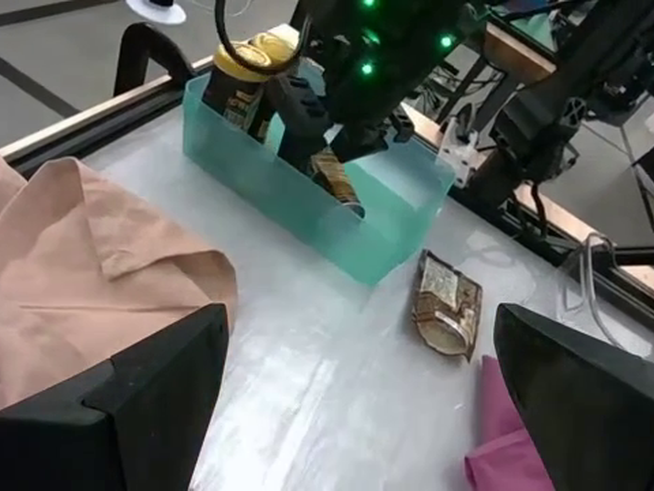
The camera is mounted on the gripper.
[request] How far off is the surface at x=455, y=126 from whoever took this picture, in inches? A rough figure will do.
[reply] The camera is 28 inches from the surface at x=455, y=126.
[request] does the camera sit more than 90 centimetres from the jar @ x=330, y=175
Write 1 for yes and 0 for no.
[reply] 0
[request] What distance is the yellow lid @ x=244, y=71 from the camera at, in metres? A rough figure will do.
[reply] 0.37 metres, roughly.
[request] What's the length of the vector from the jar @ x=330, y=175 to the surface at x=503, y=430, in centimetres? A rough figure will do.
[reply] Somewhere around 26 centimetres.
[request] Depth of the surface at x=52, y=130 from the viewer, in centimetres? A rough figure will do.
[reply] Roughly 37 centimetres from the viewpoint.
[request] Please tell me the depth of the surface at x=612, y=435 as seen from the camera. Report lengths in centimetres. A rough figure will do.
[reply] The surface at x=612, y=435 sits about 7 centimetres away.
